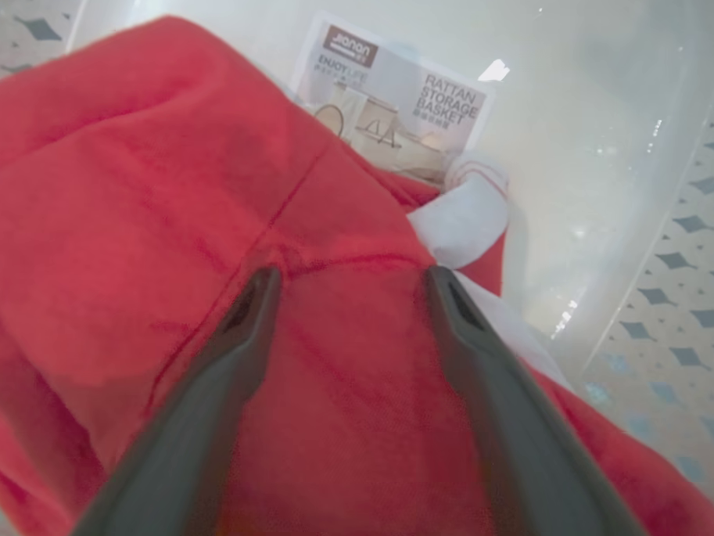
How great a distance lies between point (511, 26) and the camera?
0.12 m

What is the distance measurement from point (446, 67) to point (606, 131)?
60mm

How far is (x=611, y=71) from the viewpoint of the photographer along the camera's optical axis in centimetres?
12.1

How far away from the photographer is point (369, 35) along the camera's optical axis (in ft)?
0.40

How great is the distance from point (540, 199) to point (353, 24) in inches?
3.53

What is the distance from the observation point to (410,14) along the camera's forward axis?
12.0 centimetres

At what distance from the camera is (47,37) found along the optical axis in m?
0.10

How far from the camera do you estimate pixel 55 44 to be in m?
0.11

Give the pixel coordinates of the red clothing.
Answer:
(123, 217)

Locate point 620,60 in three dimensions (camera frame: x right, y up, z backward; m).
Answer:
(0.088, 0.069, -0.119)

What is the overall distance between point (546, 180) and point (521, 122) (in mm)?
23

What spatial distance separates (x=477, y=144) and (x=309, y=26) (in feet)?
0.23

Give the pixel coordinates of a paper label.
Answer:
(397, 98)

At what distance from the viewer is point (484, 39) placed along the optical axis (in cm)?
12.4

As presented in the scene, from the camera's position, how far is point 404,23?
0.12m

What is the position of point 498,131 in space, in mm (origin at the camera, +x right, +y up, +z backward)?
(51, 49, -133)
